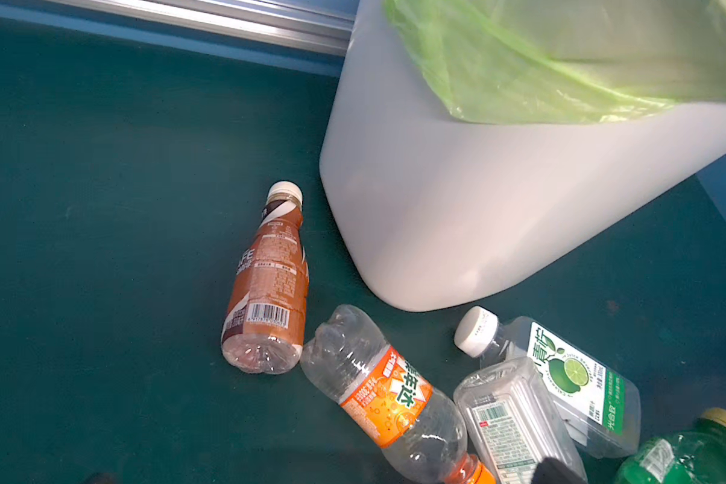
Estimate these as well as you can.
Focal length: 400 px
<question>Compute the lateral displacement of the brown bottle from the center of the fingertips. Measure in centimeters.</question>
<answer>Left: 3.1 centimeters</answer>
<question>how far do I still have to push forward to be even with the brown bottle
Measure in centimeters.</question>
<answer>17.6 centimeters</answer>
